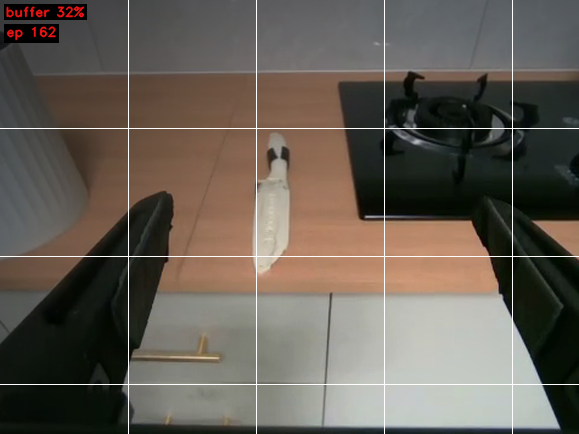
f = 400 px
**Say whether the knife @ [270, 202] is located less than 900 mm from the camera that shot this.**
yes

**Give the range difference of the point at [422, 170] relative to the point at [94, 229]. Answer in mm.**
73 mm

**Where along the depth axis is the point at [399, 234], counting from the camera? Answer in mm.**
443 mm

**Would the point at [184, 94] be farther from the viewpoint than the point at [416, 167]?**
yes

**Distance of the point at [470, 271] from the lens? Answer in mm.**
408 mm

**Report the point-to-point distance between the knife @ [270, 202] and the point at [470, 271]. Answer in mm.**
230 mm

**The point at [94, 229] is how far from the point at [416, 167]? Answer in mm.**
410 mm

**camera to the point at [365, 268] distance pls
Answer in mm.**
413 mm

